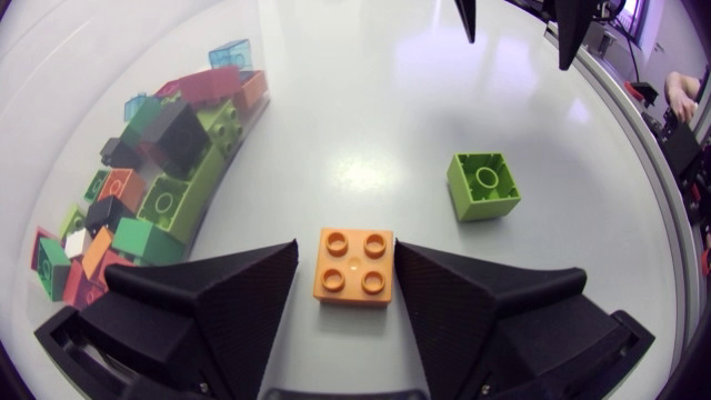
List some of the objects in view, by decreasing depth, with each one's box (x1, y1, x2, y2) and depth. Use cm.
lime green toy brick: [197, 99, 242, 158], 13.9 cm
translucent blue toy brick: [209, 39, 252, 70], 13.5 cm
red toy brick: [179, 66, 241, 108], 12.0 cm
lime green toy brick: [447, 153, 521, 221], 11.5 cm
lime green toy brick: [138, 146, 226, 243], 10.9 cm
black toy brick: [140, 100, 209, 179], 10.1 cm
orange toy brick: [313, 228, 394, 306], 9.9 cm
lime green toy brick: [111, 218, 184, 266], 8.4 cm
lime green toy brick: [120, 97, 162, 148], 8.1 cm

